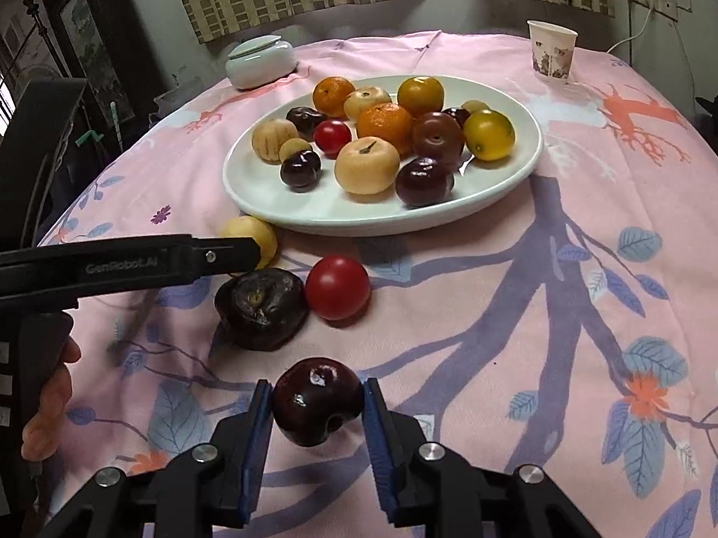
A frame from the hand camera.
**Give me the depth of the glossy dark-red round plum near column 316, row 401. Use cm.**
Depth: 11.1 centimeters.

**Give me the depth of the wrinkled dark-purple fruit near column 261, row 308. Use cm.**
Depth: 16.5 centimeters.

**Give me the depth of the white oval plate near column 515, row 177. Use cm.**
Depth: 15.5 centimeters.

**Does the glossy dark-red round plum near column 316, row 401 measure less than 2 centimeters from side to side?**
no

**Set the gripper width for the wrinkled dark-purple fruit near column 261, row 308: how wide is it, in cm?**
4.8 centimeters or so.

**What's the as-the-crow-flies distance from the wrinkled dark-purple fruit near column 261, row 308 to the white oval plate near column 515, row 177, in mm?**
Somewhere around 155 millimeters.

